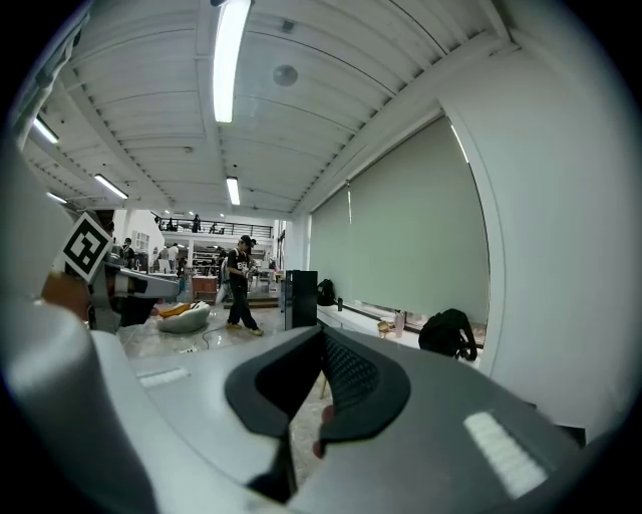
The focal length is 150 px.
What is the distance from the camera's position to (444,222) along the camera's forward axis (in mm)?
637

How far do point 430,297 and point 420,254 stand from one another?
0.787 ft

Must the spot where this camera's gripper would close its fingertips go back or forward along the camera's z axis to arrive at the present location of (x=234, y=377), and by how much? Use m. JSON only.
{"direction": "back", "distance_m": 0.059}

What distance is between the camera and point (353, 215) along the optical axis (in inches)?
50.60

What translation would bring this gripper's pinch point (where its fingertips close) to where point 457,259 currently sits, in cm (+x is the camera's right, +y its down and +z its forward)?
(64.4, -3.1, 47.4)

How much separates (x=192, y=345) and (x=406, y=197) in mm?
2031

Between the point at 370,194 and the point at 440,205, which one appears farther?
the point at 370,194

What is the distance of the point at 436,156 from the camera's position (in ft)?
2.095

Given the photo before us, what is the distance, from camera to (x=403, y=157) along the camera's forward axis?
828 mm

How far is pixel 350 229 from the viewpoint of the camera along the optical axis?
1.316 meters

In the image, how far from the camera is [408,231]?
0.826m

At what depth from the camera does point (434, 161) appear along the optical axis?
0.654 meters

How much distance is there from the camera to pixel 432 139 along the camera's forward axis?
0.639 m

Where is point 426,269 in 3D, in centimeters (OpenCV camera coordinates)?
(55.7, 7.8, 72.2)

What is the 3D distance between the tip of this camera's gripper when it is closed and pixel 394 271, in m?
0.928

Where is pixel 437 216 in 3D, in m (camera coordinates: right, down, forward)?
(0.598, -0.201, 0.670)

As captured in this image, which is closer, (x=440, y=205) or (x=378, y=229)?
(x=440, y=205)

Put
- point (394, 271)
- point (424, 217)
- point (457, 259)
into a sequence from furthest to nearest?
point (394, 271) → point (424, 217) → point (457, 259)

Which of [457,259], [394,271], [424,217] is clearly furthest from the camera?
[394,271]

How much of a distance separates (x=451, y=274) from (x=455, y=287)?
0.066 m

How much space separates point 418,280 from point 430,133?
0.879m

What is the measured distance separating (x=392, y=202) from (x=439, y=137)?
495 mm

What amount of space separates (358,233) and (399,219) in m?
0.392

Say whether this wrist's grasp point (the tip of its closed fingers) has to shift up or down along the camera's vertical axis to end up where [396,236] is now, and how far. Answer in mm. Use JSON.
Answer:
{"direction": "up", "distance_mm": 170}

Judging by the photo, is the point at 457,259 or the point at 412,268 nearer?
the point at 457,259

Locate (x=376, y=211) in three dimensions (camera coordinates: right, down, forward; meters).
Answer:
(0.391, -0.317, 1.051)

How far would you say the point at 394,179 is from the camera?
0.902m
